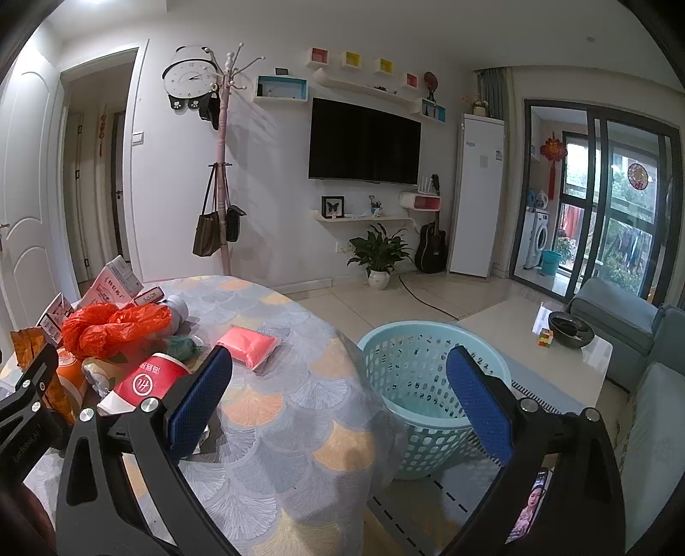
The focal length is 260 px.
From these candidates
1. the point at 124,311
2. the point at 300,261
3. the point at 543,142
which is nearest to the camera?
the point at 124,311

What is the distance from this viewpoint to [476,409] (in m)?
0.075

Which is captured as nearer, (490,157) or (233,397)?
(233,397)

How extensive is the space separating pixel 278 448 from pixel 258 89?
1.937 metres

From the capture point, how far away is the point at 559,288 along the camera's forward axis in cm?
236.1

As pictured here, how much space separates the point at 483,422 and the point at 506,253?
320.5cm

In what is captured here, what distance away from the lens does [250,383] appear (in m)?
0.237

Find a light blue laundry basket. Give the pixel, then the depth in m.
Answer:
[433, 385], 0.529 m

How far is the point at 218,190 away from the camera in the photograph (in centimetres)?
137.1

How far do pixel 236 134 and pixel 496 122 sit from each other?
7.747 ft

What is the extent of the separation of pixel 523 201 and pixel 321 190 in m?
2.292

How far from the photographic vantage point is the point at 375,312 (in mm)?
1877

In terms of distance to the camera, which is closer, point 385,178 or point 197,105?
point 197,105

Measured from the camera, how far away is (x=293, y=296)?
204.5 centimetres

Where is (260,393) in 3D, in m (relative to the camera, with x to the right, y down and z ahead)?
(-0.078, 0.109, 0.225)

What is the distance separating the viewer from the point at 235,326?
0.931ft

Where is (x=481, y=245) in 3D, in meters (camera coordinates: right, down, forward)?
(1.456, -0.344, 2.480)

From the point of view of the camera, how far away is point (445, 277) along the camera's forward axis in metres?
2.575

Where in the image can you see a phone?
(531, 505)
